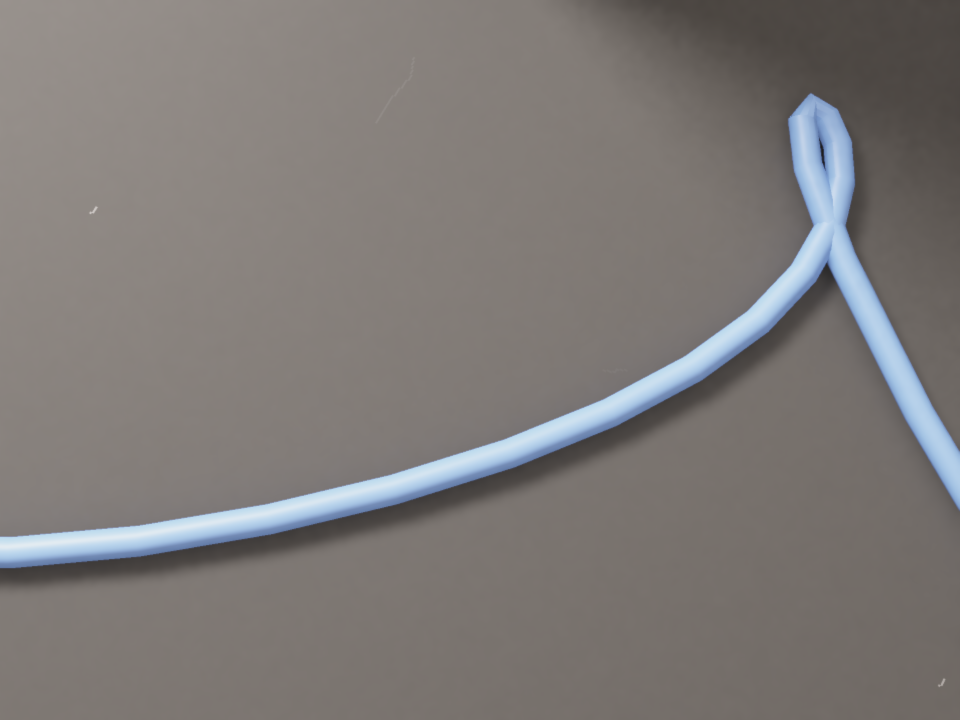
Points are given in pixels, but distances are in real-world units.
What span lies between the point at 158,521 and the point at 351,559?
0.035m

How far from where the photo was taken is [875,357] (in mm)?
246

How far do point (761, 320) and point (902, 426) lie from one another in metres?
0.034

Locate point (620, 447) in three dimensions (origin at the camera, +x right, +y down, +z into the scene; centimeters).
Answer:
(2.6, 1.6, 24.1)

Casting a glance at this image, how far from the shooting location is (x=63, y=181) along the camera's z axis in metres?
0.244

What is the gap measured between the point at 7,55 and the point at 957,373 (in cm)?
19.3

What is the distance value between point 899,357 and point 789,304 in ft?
0.074

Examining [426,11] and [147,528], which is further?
[426,11]

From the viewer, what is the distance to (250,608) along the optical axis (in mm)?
231

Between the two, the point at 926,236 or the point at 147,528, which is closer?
the point at 147,528

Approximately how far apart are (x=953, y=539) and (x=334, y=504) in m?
0.115

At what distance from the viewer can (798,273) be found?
9.65 inches

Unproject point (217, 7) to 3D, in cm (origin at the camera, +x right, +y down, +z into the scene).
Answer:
(-5.1, -6.9, 25.4)

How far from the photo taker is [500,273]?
0.809ft

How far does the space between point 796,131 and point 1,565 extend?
0.168 meters

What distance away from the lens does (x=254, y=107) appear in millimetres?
250

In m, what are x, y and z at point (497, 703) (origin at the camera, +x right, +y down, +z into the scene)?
(0.003, 0.061, 0.230)

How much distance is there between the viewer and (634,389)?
0.239 metres

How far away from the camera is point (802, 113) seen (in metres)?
0.252

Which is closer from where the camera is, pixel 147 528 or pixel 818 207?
pixel 147 528

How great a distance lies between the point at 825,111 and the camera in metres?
0.252
